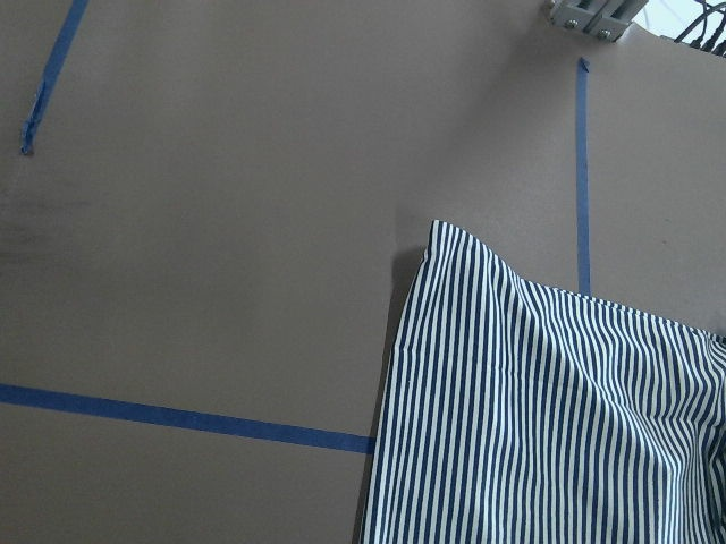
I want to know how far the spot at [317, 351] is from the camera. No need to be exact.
The camera is 34cm from the spot at [317, 351].
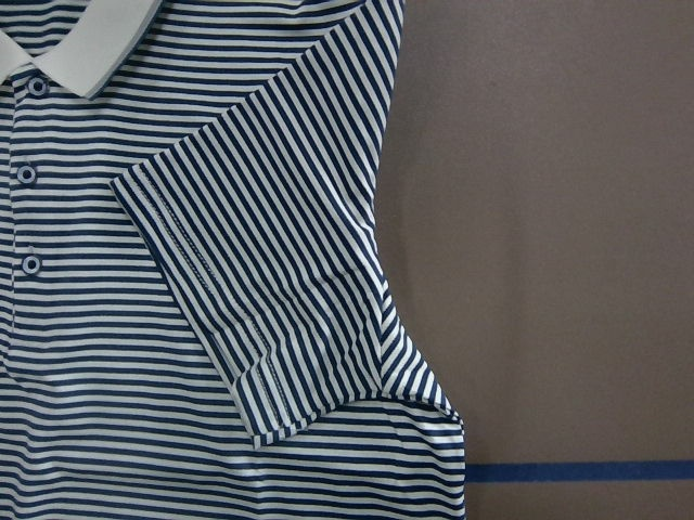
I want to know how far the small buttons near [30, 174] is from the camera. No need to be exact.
The camera is 28cm from the small buttons near [30, 174].
